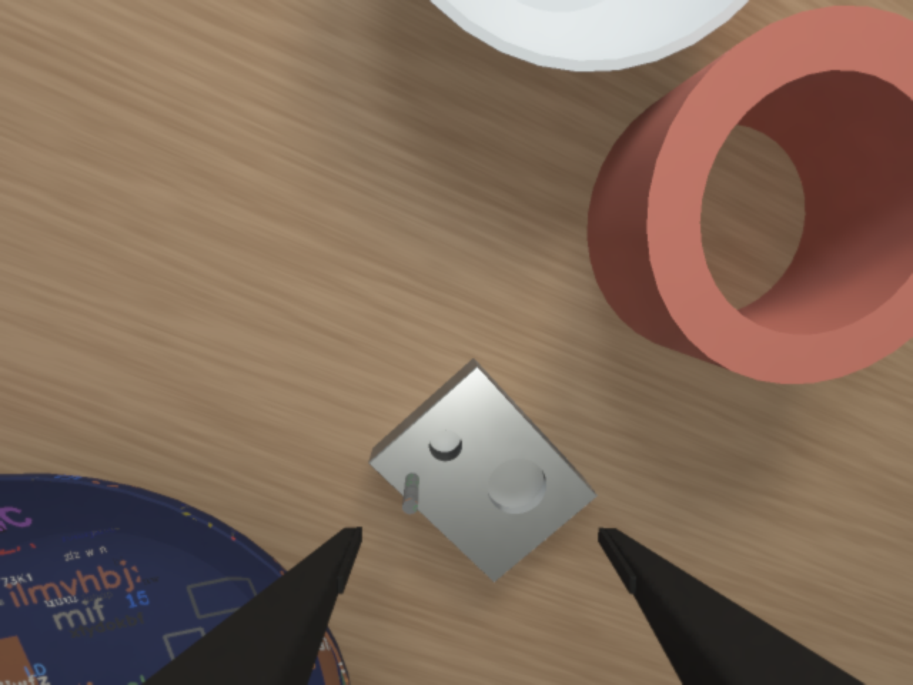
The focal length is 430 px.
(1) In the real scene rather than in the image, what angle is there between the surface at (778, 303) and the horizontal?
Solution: ~90°
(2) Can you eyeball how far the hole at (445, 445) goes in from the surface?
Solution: ~0.9 cm
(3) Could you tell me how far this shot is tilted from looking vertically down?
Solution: ~11°
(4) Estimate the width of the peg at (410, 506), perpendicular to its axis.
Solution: ~0.6 cm
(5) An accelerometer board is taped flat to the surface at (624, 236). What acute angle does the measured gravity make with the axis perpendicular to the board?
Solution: ~90°
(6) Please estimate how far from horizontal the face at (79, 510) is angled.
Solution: ~23°
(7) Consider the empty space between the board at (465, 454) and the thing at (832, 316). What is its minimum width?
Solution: ~5.6 cm
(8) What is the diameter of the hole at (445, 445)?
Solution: ~1.3 cm
